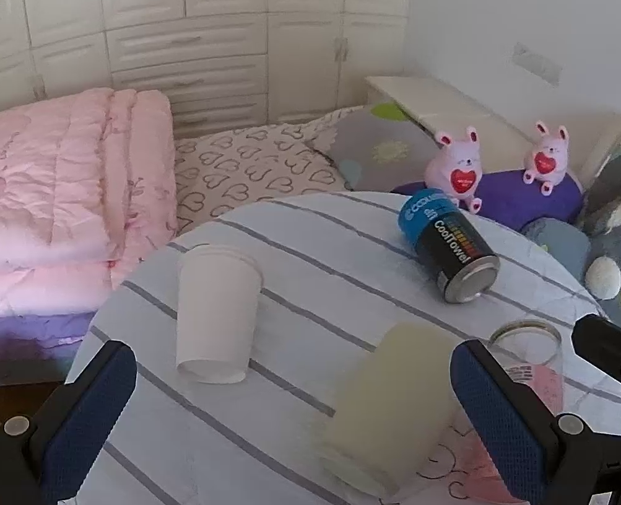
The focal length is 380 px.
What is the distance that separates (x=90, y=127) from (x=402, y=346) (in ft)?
3.638

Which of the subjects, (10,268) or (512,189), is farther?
(512,189)

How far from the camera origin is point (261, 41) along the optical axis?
5.514ft

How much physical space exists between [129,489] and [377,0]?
2152mm

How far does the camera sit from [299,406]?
0.273 m

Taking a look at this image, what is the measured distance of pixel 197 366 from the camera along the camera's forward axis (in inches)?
10.06

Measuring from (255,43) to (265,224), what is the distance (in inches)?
63.68

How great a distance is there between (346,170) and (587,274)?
2.719ft

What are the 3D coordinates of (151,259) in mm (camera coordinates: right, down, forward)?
(-165, 8, 374)

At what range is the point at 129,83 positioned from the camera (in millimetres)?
1593

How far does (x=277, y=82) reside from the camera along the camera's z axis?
72.75 inches

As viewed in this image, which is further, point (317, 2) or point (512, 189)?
point (317, 2)

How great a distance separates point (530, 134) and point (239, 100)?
1.400m

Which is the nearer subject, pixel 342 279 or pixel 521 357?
pixel 521 357

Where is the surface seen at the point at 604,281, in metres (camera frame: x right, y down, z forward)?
(0.635, 0.070, 0.641)

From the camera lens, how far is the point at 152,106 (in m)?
1.227

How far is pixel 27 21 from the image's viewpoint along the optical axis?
1179mm

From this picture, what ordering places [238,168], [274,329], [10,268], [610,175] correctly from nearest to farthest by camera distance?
1. [274,329]
2. [10,268]
3. [610,175]
4. [238,168]

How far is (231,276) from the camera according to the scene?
28.5cm

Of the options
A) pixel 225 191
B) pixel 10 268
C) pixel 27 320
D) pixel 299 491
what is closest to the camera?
pixel 299 491

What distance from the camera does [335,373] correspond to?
296mm

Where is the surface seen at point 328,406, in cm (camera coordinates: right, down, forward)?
(1.4, 11.7, 27.4)

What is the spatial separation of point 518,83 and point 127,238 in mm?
1451
